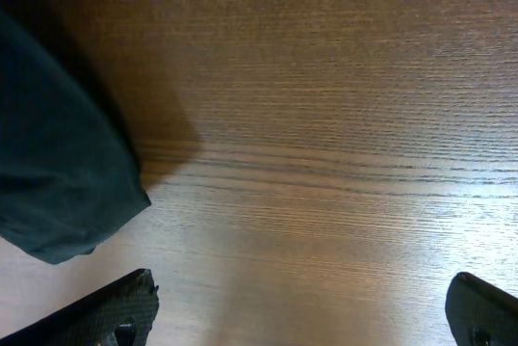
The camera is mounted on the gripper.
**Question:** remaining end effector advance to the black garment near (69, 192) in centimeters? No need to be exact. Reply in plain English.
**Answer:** In the gripper's forward direction, the gap from the tips to the black garment near (69, 192) measures 11 centimetres.

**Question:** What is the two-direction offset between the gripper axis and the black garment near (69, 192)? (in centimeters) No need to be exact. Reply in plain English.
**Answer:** In the end effector's frame, pointing the fingers straight at the black garment near (69, 192) calls for a shift of 16 centimetres to the left and 3 centimetres down.

